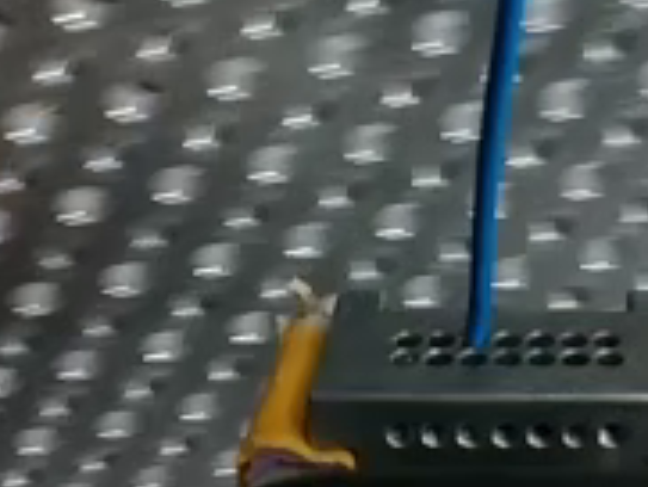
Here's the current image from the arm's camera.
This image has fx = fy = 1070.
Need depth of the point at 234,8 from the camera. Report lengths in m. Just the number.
0.198
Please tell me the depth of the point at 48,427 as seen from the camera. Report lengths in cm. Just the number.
26.8
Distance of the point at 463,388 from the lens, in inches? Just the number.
4.2
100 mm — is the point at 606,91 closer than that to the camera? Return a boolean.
False
